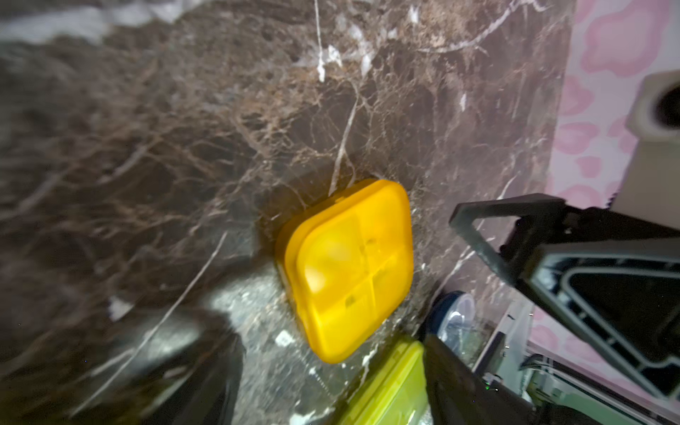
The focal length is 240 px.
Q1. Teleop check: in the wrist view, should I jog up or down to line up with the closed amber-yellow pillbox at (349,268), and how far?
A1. up by 0.7 inches

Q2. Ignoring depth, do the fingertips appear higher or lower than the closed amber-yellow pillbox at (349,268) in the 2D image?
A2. lower

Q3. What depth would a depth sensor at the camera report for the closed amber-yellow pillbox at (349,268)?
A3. approximately 4.2 inches

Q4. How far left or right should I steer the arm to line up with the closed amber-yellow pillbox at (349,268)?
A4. right by 0.3 inches

